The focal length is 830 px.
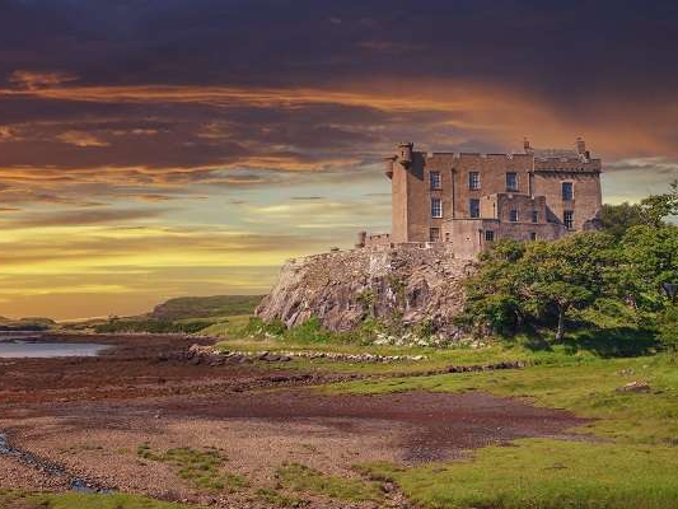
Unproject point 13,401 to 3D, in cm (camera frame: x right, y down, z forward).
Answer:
(-2854, 1288, 7251)

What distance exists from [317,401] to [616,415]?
23256mm

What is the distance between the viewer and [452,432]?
49341mm

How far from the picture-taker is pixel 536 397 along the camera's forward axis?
62416 mm

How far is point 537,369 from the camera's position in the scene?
76180 millimetres

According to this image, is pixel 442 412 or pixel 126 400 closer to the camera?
pixel 442 412

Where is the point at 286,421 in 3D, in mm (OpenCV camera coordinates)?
(-3462, 11095, 55115)

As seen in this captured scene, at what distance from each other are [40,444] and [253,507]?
792 inches

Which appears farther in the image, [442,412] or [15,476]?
[442,412]

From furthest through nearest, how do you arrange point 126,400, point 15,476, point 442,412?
1. point 126,400
2. point 442,412
3. point 15,476

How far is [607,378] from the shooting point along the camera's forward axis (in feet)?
215

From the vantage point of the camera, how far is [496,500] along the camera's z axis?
33335mm

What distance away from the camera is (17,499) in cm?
3374

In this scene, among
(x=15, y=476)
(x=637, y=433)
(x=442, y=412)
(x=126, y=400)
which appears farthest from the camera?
(x=126, y=400)

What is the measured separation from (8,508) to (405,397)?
37.3 metres

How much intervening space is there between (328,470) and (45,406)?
37.1m

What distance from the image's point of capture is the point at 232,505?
3338 cm

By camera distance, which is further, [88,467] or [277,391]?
[277,391]

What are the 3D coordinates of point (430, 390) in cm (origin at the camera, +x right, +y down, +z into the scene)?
(755, 1117, 6867)

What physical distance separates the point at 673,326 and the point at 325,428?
3717 centimetres

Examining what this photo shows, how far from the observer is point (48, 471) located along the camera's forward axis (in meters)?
39.9

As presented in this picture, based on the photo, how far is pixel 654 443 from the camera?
43530 millimetres

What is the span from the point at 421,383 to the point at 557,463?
33.4m
